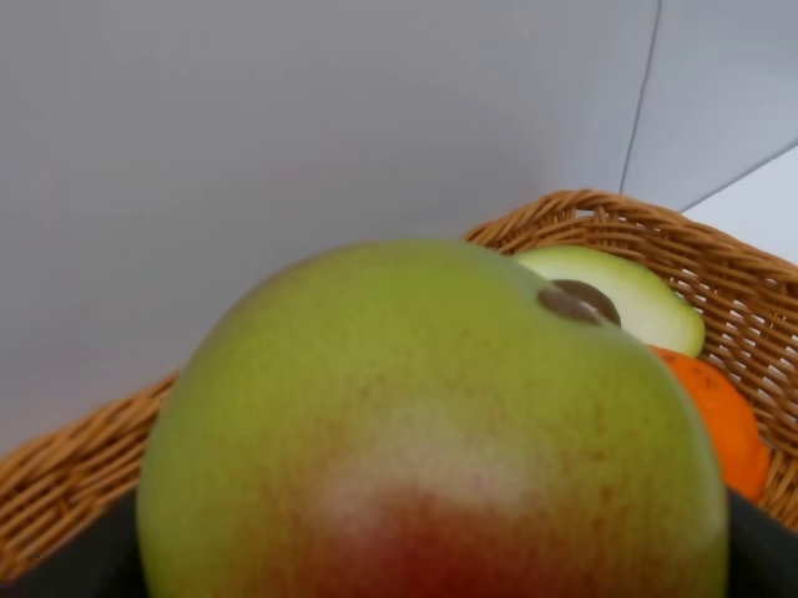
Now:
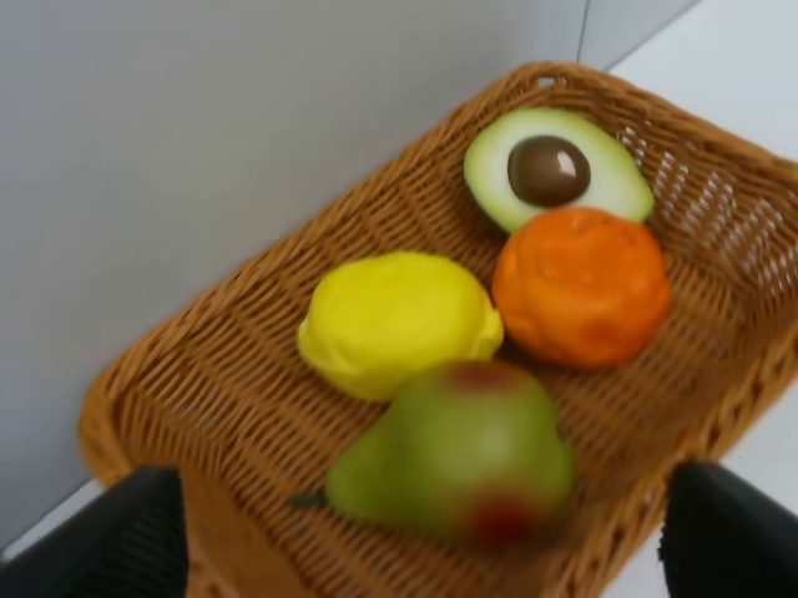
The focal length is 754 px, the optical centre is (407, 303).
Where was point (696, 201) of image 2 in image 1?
[775, 360]
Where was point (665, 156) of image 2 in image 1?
[734, 302]
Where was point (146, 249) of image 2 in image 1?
[42, 323]
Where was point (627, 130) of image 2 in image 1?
[685, 270]
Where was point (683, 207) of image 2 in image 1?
[759, 367]
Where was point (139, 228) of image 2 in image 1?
[35, 288]
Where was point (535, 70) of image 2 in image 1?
[571, 199]
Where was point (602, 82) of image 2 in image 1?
[654, 213]
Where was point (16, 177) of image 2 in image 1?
out of view
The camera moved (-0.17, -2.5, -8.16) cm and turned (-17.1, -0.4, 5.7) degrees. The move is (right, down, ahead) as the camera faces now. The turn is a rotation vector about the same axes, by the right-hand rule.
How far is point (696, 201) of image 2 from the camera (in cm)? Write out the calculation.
In image 1: (775, 360)
Lens distortion: small
With the camera's turn undone = (775, 360) rotated by (17.1, 0.4, -5.7) degrees = (785, 93)
Shift in y = 93 − 201 = -108 px
Pixels from centre = 93 − 303 = -210 px
Depth = (focal length × move down − pixels from centre × move ahead) / shift = (754 × (-2.5) − (-210) × (-8.16)) / (-108) = (-1885 − 1713.6) / (-108) = -3598.6 / (-108) = 33.3 cm
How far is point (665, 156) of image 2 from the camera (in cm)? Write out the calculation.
In image 1: (734, 302)
Lens distortion: small
With the camera's turn undone = (734, 302) rotated by (17.1, 0.4, -5.7) degrees = (745, 34)
Shift in y = 34 − 156 = -122 px
Pixels from centre = 34 − 303 = -269 px
Depth = (focal length × move down − pixels from centre × move ahead) / shift = (754 × (-2.5) − (-269) × (-8.16)) / (-122) = (-1885 − 2195.04) / (-122) = -4080.04 / (-122) = 33.4 cm
